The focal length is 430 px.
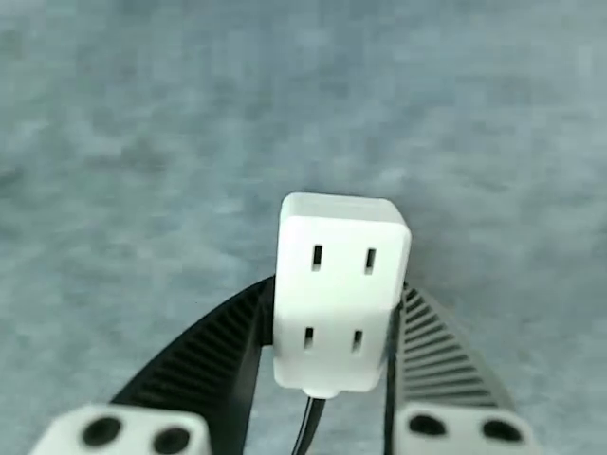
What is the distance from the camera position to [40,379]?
0.463 feet

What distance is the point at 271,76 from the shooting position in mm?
95

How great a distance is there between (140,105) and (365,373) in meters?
0.088

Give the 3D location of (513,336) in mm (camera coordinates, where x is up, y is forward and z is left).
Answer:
(-35, 135, -66)

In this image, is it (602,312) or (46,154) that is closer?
(46,154)

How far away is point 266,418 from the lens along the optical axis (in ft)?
0.500

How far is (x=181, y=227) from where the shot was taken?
114 mm

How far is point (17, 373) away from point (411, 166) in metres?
0.139

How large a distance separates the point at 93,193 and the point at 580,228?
0.423 feet

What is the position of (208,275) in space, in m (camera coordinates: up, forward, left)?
(-0.014, 0.122, 0.027)

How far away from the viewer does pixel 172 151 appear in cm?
10.3

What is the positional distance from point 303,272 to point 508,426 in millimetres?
52

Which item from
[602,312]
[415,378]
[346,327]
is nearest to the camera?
[415,378]

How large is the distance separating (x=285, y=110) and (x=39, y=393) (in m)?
0.127

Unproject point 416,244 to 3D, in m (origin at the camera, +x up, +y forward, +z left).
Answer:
(-0.005, 0.118, -0.031)

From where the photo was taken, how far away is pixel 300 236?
0.101m

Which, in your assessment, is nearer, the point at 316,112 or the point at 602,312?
the point at 316,112

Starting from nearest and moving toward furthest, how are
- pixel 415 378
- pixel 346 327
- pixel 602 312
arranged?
1. pixel 415 378
2. pixel 346 327
3. pixel 602 312

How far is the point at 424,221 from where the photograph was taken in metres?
0.114

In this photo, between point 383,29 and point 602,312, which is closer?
point 383,29

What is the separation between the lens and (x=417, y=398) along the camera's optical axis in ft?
0.270

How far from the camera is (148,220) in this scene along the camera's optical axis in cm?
11.2

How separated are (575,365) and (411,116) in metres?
0.105
